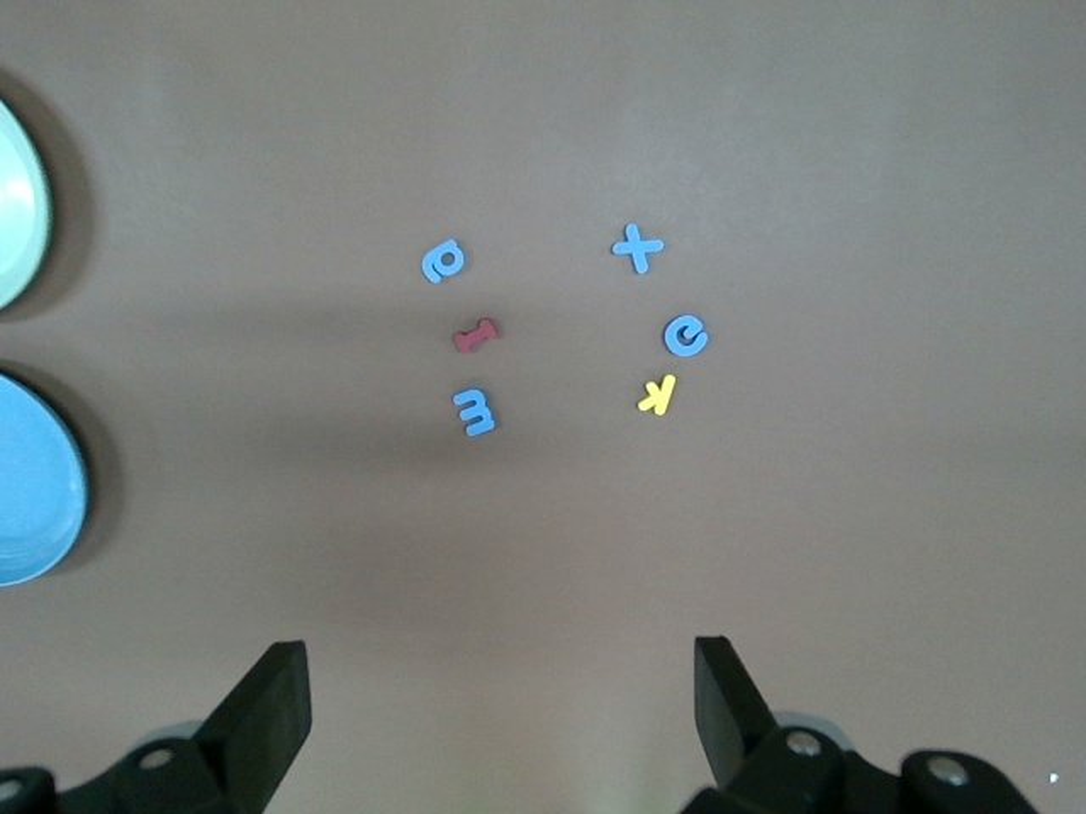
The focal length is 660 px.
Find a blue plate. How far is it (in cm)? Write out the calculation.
Location: (43, 475)
Edge pixels: (44, 404), (44, 572)
Apparent span = 572 - 404 = 168 px
Real span ≈ 14.6 cm
Depth = focal length · real span / apparent span = 660 · 14.6 / 168 = 57.4 cm
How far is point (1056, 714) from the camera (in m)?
0.58
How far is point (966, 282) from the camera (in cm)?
49.8
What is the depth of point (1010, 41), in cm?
45.9
